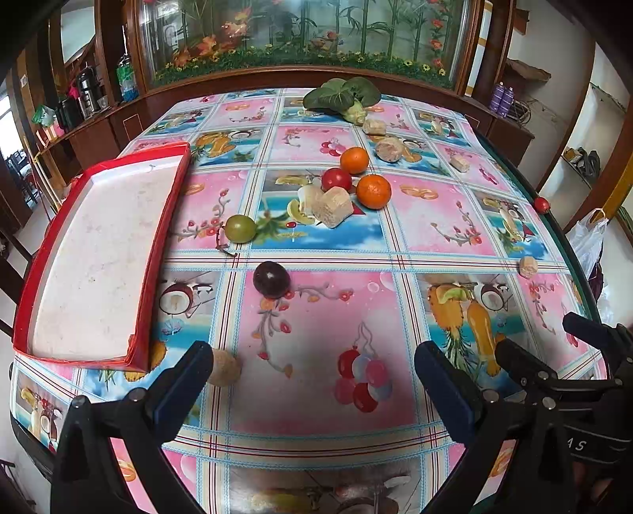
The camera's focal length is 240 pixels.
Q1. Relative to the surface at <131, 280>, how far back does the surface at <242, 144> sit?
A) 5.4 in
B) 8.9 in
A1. A)

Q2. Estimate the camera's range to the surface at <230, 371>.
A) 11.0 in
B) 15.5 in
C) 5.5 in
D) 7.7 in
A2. C)

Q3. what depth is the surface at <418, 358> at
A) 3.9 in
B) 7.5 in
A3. A)

